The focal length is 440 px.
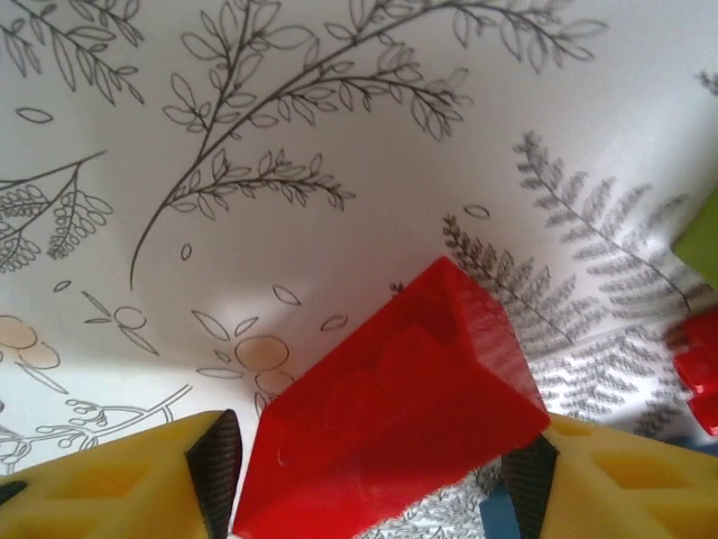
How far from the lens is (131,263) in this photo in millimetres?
90

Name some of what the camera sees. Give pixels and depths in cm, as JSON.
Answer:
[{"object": "red brick", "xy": [392, 414], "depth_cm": 6.8}]

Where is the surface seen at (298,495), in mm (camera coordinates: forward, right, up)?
(78, -11, -40)

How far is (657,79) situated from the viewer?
2.76 inches

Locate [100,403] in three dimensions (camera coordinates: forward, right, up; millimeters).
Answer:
(113, -68, -35)

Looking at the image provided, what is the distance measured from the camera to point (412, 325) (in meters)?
0.080

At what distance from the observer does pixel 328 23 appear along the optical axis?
67mm

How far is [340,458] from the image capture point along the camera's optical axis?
7.3cm

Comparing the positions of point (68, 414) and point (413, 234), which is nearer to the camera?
point (413, 234)

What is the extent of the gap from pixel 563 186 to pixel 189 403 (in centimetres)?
10.1

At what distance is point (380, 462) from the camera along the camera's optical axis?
72 millimetres

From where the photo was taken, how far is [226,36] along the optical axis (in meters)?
0.068

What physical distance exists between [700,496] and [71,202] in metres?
0.112

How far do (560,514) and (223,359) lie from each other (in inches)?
2.98

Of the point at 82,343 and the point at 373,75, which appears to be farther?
the point at 82,343

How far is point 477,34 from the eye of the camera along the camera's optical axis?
2.65 inches

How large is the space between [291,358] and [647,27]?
0.301 feet
